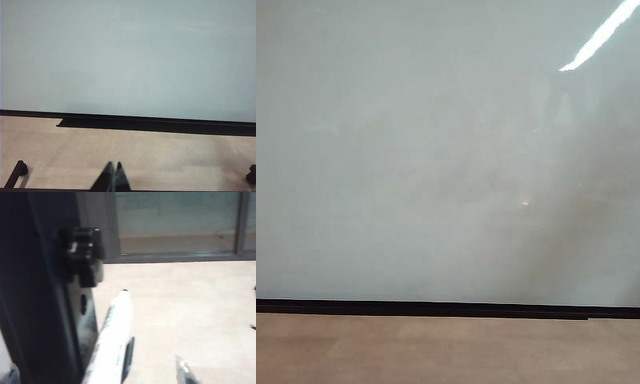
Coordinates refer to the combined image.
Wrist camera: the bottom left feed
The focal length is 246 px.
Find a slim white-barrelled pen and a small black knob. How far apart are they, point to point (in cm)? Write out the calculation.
Slim white-barrelled pen: at (110, 353), depth ≈ 10.9 cm
Small black knob: at (81, 252), depth ≈ 8.5 cm
Offset across the image ≈ 4.3 cm
Depth offset = 10.9 − 8.5 = 2.4 cm
Total distance = √(offset across the image² + depth offset²) = √(4.3² + 2.4²) = 4.9 cm
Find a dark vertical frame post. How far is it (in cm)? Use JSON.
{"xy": [25, 282], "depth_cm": 8.1}
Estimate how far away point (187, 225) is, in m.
2.02
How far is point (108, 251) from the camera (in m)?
2.21
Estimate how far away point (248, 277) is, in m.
1.88
